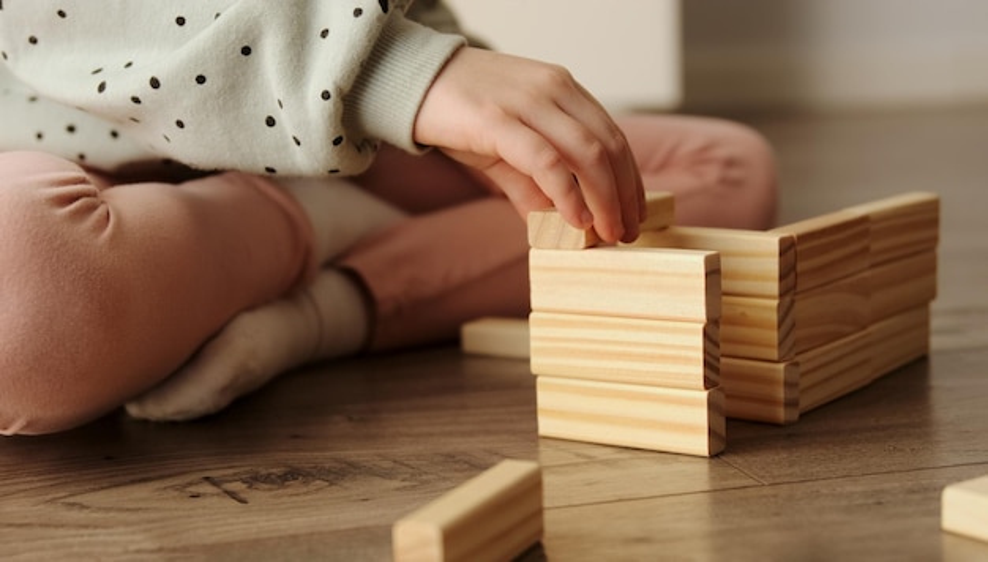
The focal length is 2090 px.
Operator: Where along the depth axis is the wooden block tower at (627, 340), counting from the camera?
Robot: 0.817 meters
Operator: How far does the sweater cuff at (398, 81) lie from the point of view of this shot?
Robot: 0.856 meters
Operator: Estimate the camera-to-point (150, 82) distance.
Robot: 0.887 meters
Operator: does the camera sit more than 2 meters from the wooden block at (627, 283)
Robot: no
